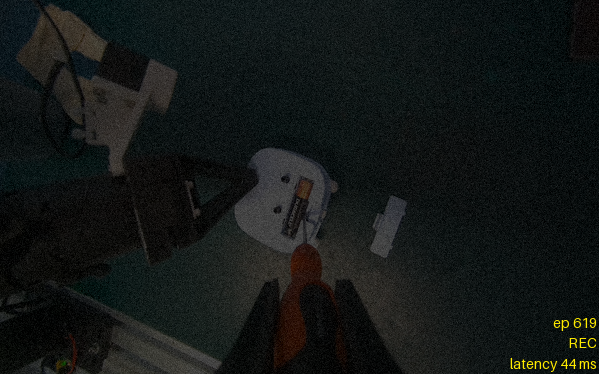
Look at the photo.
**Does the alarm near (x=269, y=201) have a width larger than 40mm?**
yes

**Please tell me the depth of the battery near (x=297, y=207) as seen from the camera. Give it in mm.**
201

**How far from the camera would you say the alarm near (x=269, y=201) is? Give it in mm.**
212

